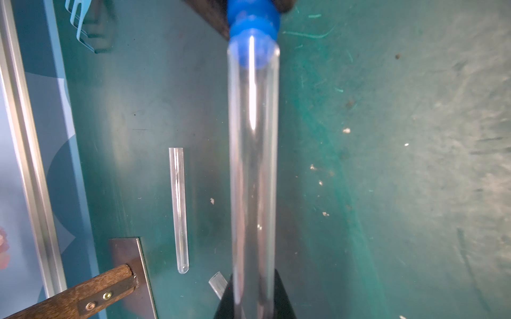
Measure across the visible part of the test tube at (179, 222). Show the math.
Real span ≈ 14.7 cm
Opposite edges: (176, 147), (182, 273)
Span in the image = √((182 - 176)² + (273 - 147)²) = 126 px
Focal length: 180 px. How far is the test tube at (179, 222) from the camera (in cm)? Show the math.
Depth = focal length × real span / span in the image = 180 × 14.7 / 126 = 21.0 cm
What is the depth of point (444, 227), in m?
0.096
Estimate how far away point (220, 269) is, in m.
0.198
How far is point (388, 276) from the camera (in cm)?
11.3
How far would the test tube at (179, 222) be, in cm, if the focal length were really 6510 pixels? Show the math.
Depth = focal length × real span / span in the image = 6510 × 14.7 / 126 = 759.5 cm
